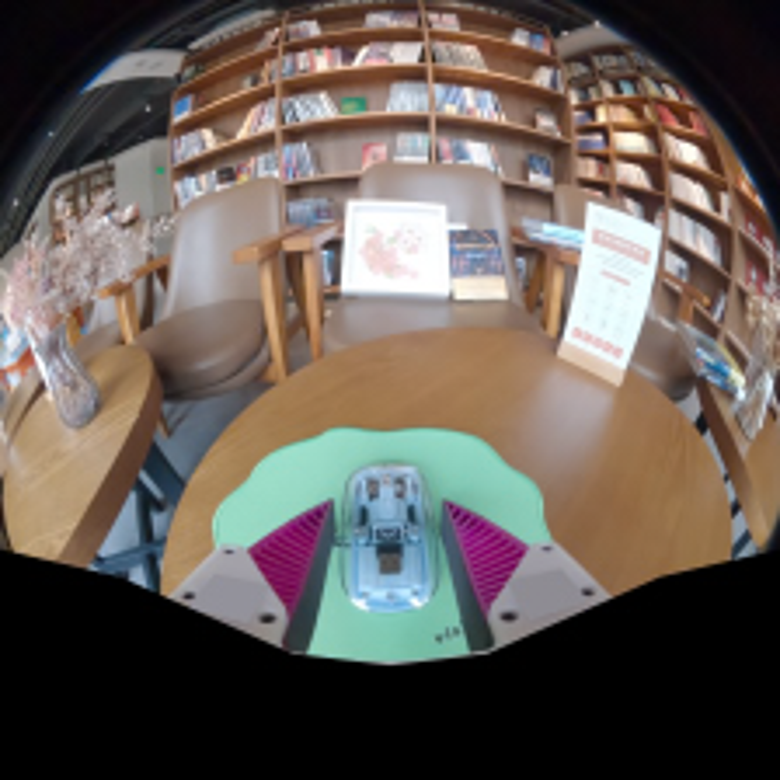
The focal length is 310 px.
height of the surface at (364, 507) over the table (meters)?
About 0.020 meters.
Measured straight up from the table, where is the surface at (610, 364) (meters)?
About 0.019 meters.
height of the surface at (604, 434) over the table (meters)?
About 0.000 meters.
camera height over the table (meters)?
About 0.204 meters.
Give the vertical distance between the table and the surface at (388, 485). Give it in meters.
About 0.020 meters.
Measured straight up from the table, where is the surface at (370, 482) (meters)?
About 0.020 meters.
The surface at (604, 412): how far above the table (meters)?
About 0.000 meters.
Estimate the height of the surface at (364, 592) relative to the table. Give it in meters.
About 0.016 meters.
